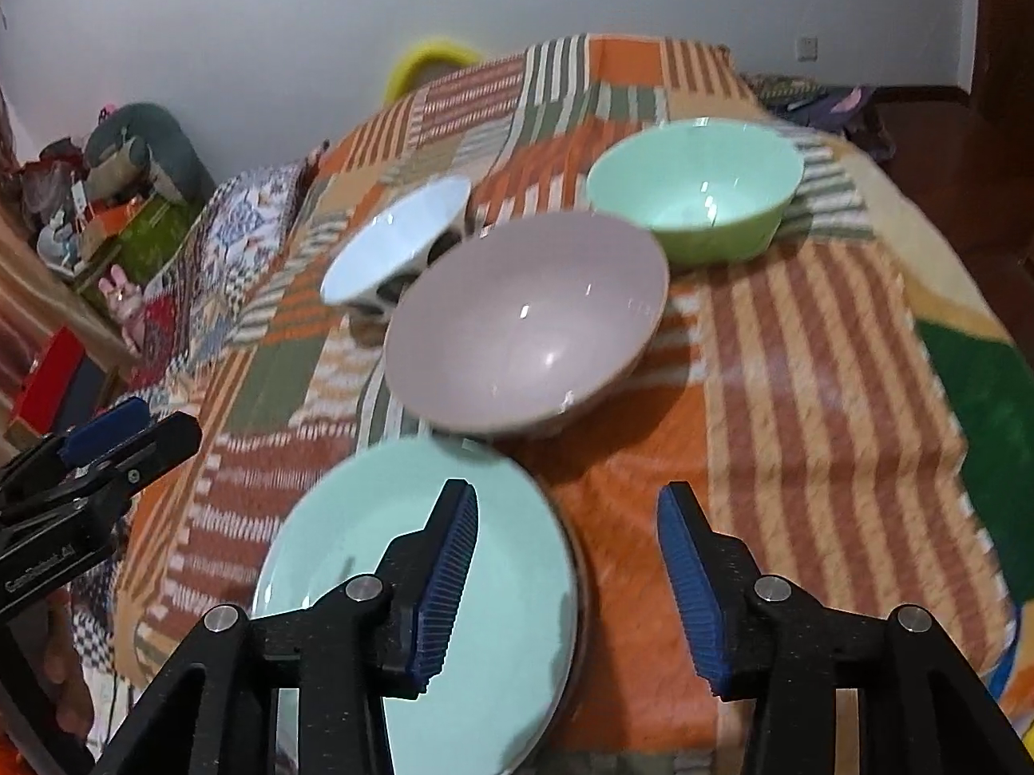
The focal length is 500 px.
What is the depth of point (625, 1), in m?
1.18
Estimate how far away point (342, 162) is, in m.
0.73
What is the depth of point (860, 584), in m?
0.16
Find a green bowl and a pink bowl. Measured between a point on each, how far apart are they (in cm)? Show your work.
Green bowl: at (694, 187), depth ~ 34.1 cm
Pink bowl: at (526, 322), depth ~ 29.9 cm
Difference in the image plane ~ 16.2 cm
Depth difference = 34.1 - 29.9 = 4.2 cm
Total distance = sqrt(difference in the image plane**2 + depth difference**2) = sqrt(16.2**2 + 4.2**2) = 16.7 cm
